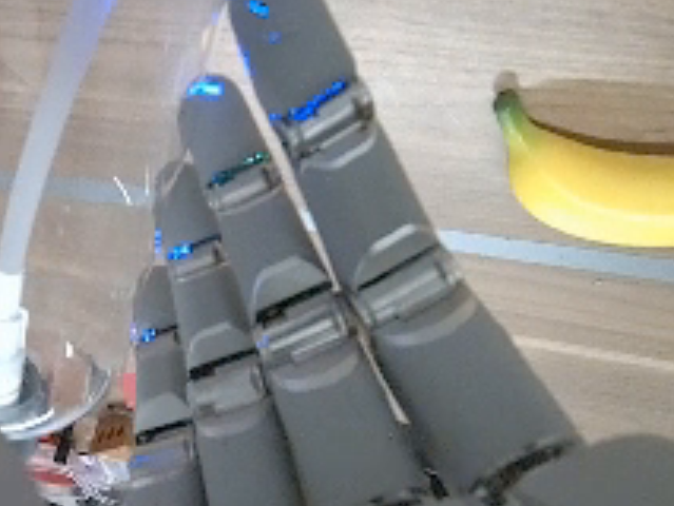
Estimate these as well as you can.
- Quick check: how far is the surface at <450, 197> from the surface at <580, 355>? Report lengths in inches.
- about 7.7 inches
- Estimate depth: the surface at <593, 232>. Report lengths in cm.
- about 39.5 centimetres
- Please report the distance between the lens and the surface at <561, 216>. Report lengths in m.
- about 0.392 metres
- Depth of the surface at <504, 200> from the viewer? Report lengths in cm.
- about 42.6 centimetres
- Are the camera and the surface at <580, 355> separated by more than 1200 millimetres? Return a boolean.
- false
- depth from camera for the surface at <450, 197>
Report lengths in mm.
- about 425 millimetres
